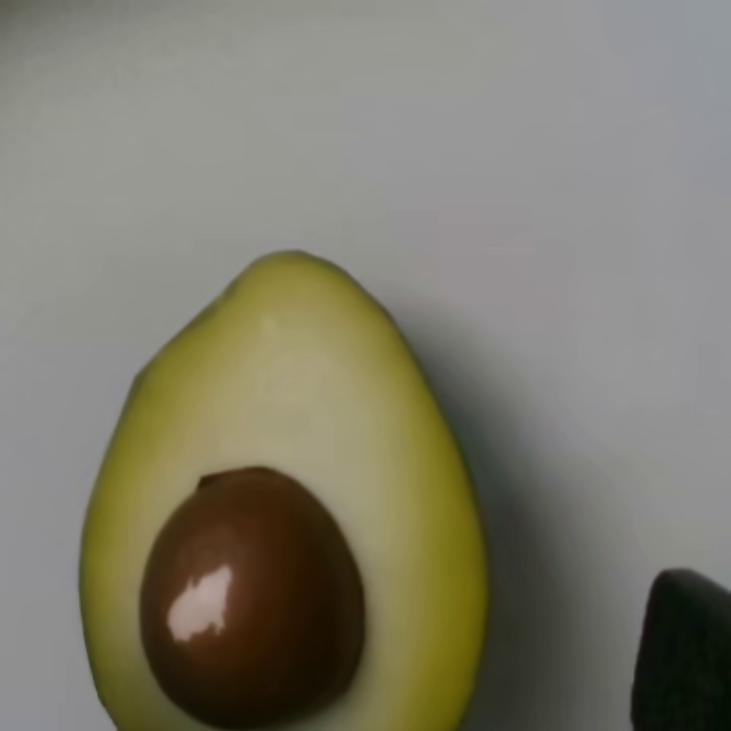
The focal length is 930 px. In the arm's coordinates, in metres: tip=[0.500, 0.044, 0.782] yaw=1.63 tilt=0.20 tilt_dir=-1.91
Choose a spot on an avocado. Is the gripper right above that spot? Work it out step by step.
Avocado: pixel (282, 571)
Where the gripper would land: (283, 527)
Error right in the picture: about 0.001 m
Error up in the picture: about -0.006 m
Picture right, in the arm's axes = (cos(yaw), sin(yaw)) = (cos(1.63), sin(1.63)) = (-0.059, 0.998)
Picture up, in the arm's axes = (-sin(yaw), cos(yaw)) = (-0.998, -0.059)
Move = error right * picture right + error up * picture up = 0.001 * (-0.059, 0.998) + (-0.006) * (-0.998, -0.059) = (0.006, 0.001) m
Goal = tip + move = (0.500, 0.044) + (0.006, 0.001) = (0.506, 0.045) m
Distance to move = sqrt(0.006^2 + 0.001^2) = 0.006 m
Lined up (within 0.02 m)? 0.006 < 0.02, so yes
